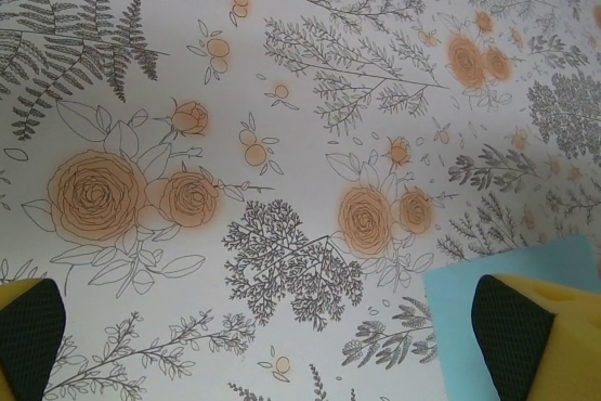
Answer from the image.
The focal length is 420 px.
> How much more forward travel do the fingers need to be level with the blue paper @ (x=563, y=260), in inches?
7.2 inches
> On which side, left or right, of the fingers is the blue paper @ (x=563, y=260)?
right
